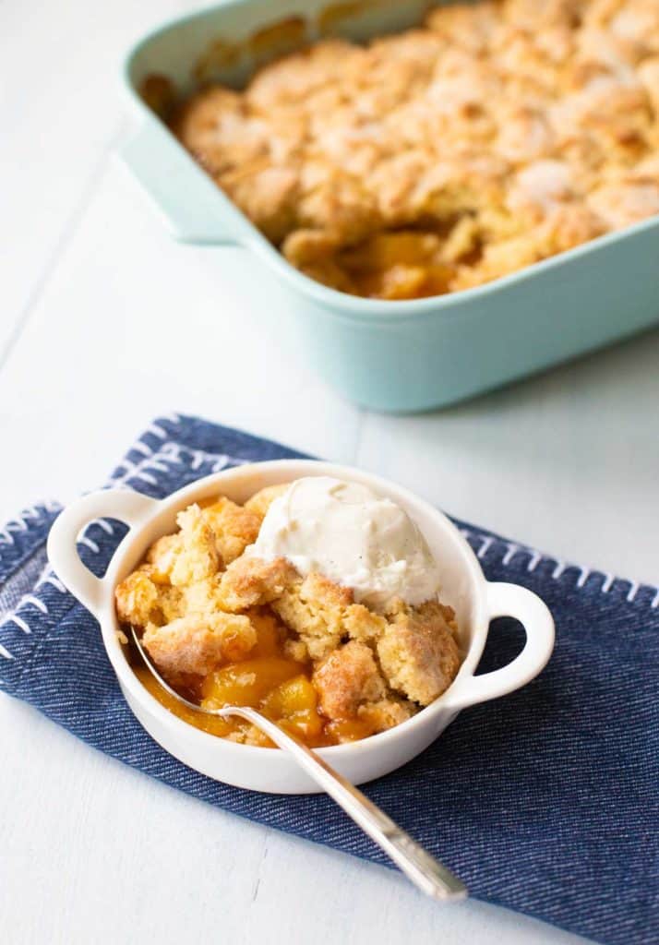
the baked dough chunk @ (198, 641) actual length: 3.8 cm
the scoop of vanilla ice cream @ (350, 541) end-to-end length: 6.5 cm
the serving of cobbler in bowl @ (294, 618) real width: 11.6 cm
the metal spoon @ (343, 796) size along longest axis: 13.4 cm
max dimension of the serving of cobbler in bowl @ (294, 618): 17.4 cm
